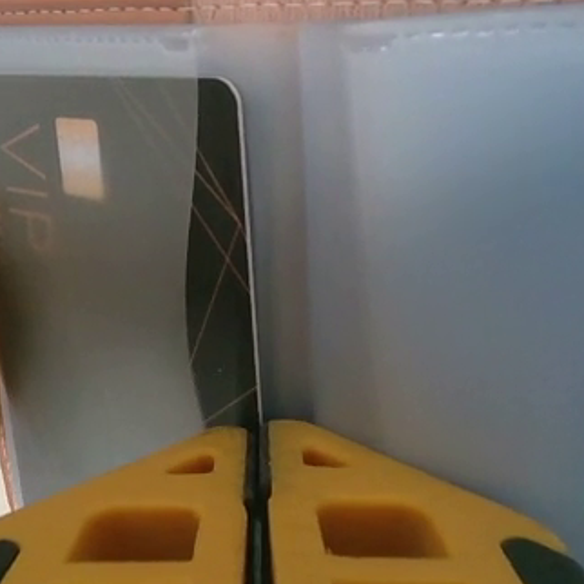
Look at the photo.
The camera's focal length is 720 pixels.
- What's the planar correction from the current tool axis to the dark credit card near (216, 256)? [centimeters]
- Left: 0.5 centimeters / up: 2.4 centimeters.
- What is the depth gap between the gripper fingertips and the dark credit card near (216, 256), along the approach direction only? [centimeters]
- About 1.1 centimeters.
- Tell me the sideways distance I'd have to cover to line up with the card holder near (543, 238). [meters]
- Right: 0.028 meters.
